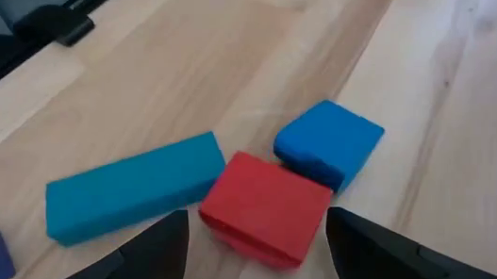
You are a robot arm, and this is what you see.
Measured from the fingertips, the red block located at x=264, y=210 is 0.008 m away.
